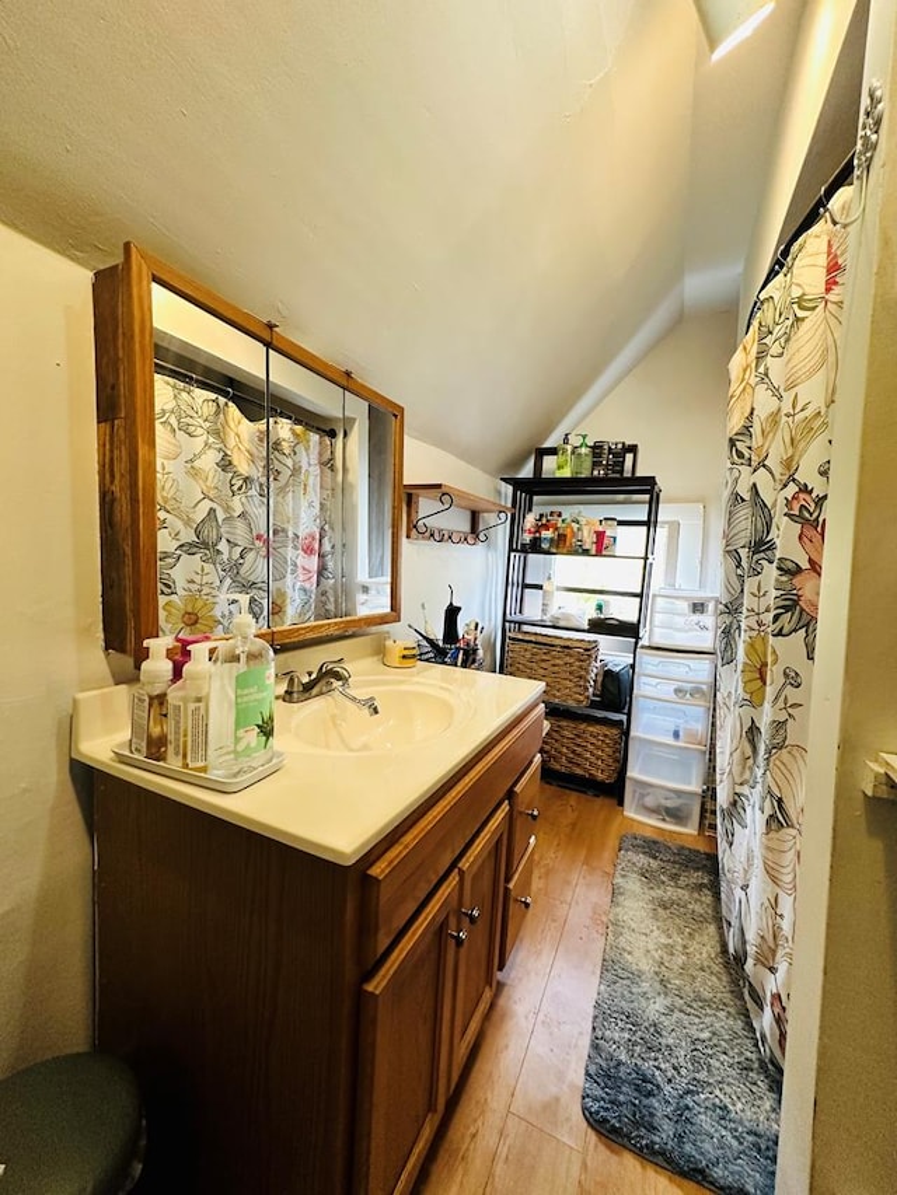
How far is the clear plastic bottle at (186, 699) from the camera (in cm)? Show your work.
Endpoints: (193, 644), (188, 770)
Physical size ≈ 18.6 cm
Apparent size = √((193 − 188)² + (770 − 644)²) = 126 px
Focal length ≈ 460 px
Depth = focal length × physical size ÷ apparent size = 460 × 18.6 ÷ 126 = 67.9 cm
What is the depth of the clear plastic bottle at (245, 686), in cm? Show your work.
Endpoints: (241, 594), (240, 776)
Physical size ≈ 28.2 cm
Apparent size = √((241 − 240)² + (776 − 594)²) = 182 px
Depth = focal length × physical size ÷ apparent size = 460 × 28.2 ÷ 182 = 71.3 cm
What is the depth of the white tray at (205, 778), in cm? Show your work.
Endpoints: (112, 754), (283, 764)
Physical size ≈ 25.5 cm
Apparent size = √((283 − 112)² + (764 − 754)²) = 171 px
Depth = focal length × physical size ÷ apparent size = 460 × 25.5 ÷ 171 = 68.6 cm
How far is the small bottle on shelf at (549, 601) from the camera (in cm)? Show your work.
Endpoints: (549, 576), (547, 622)
Physical size ≈ 26.1 cm
Apparent size = √((549 − 547)² + (622 − 576)²) = 46 px
Depth = focal length × physical size ÷ apparent size = 460 × 26.1 ÷ 46 = 261.0 cm
